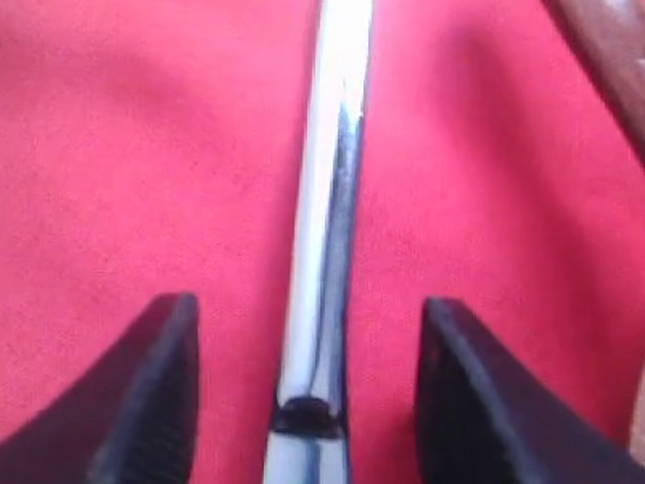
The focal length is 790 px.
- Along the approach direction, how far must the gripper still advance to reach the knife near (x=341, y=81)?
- Approximately 3.7 cm
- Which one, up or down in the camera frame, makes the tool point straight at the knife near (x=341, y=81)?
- Up
